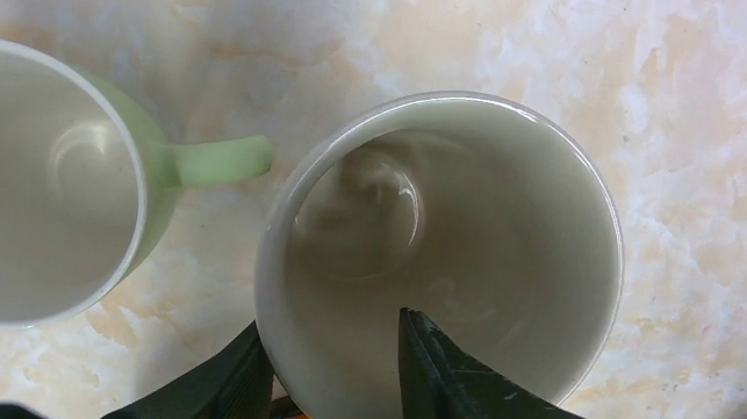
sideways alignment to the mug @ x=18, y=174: Left by 13.6 cm
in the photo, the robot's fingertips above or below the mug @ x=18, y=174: Below
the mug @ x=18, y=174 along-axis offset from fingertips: 8.0 cm
